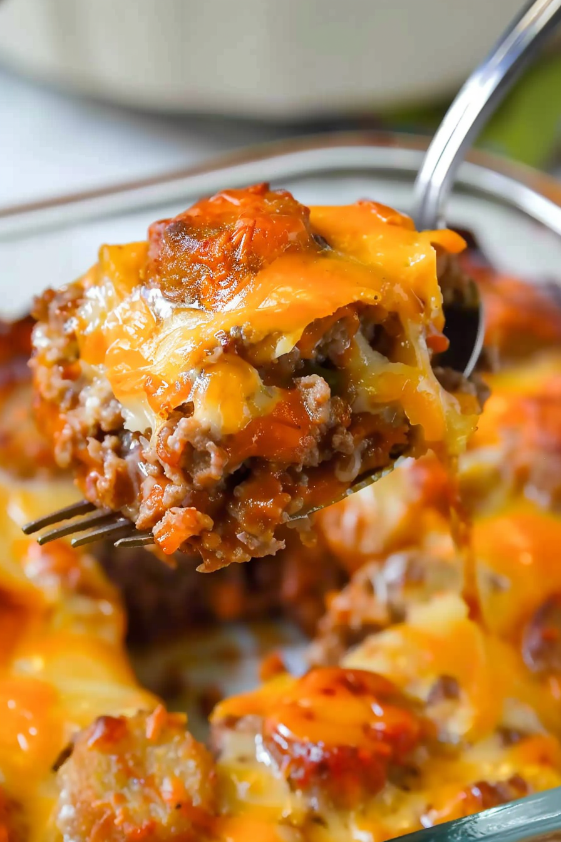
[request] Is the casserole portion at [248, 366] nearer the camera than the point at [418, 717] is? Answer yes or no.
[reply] Yes.
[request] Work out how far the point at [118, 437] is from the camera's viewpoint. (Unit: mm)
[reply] About 267 mm.
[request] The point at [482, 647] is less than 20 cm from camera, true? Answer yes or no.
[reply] No.
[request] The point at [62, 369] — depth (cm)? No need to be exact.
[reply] About 28 cm.
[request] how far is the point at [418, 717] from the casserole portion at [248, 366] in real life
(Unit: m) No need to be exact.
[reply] About 0.10 m.
